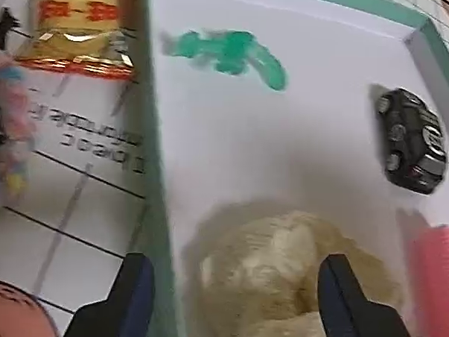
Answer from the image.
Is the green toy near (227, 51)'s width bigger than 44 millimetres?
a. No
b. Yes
a. No
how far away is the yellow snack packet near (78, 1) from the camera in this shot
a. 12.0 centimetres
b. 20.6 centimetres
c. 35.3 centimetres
b. 20.6 centimetres
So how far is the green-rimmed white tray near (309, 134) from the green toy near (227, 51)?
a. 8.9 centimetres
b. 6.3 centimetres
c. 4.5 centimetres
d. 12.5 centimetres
b. 6.3 centimetres
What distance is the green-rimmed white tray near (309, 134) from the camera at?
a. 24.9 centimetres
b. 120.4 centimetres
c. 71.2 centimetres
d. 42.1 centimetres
a. 24.9 centimetres
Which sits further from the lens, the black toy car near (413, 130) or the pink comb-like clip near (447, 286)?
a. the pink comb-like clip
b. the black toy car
b. the black toy car
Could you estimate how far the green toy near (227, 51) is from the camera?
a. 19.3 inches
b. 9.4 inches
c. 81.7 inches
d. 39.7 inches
b. 9.4 inches
